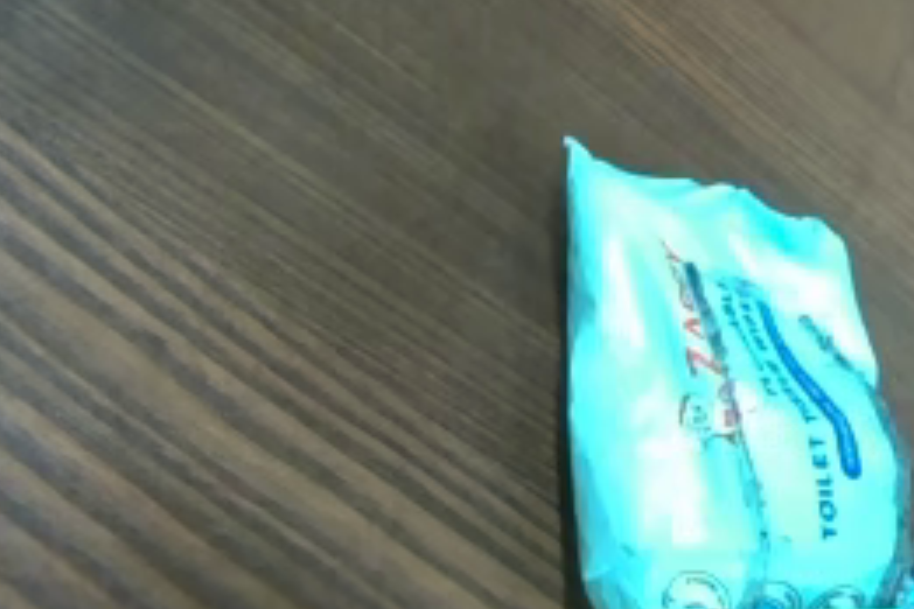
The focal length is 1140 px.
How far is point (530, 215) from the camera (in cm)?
25.4
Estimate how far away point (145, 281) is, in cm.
20.1
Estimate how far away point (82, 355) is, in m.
0.190
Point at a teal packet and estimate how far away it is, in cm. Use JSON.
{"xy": [744, 470], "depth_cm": 20.7}
